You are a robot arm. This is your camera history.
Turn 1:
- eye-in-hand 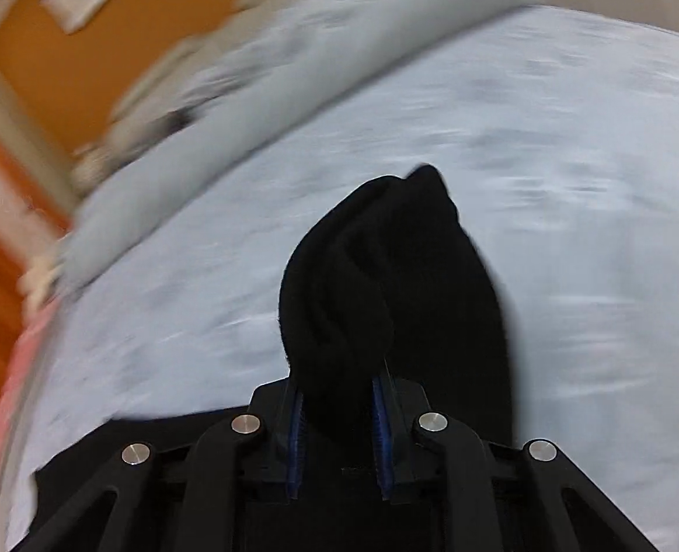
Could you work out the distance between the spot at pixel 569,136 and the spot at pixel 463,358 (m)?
My estimate is 0.270 m.
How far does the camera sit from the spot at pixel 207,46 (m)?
I'd say 1.457 m.
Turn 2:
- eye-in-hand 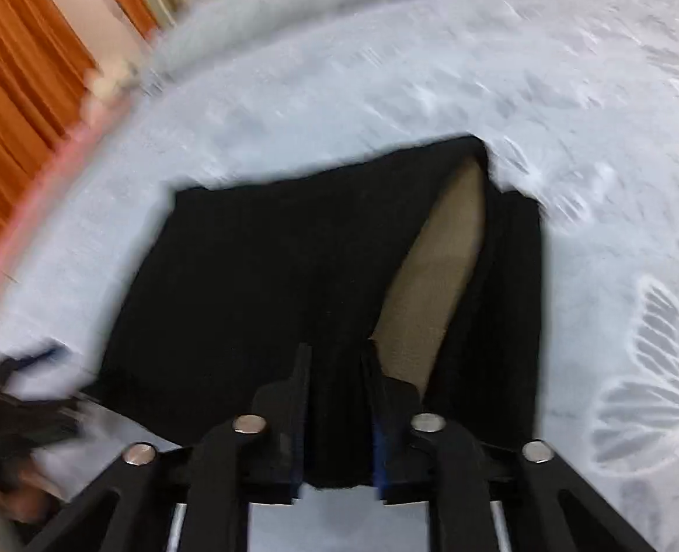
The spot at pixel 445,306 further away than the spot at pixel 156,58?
no
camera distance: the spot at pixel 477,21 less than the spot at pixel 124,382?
no
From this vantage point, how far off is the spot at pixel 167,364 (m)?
Close to 0.211 m.
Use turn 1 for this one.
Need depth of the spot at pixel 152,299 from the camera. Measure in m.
Roughly 0.626 m.
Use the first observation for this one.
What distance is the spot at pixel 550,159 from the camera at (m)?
Estimated at 0.297 m.
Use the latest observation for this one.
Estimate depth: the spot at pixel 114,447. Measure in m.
Its depth is about 0.231 m.
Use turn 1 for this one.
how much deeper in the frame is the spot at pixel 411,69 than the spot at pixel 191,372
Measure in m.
I'd say 0.257 m.
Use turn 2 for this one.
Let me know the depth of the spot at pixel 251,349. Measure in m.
Depth: 0.197 m.
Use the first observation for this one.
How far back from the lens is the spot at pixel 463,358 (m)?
Depth: 0.198 m.
